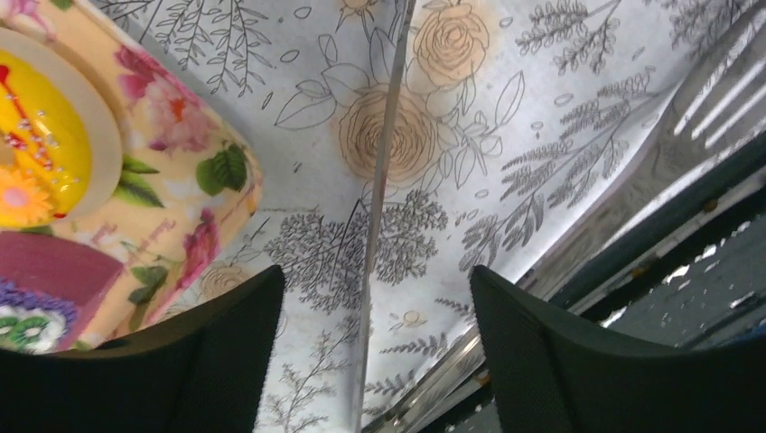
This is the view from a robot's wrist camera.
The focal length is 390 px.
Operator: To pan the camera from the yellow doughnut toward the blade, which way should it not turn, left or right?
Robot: Left
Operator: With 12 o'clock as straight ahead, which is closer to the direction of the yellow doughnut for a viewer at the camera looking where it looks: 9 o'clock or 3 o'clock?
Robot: 9 o'clock
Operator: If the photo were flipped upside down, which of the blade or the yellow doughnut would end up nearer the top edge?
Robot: The yellow doughnut
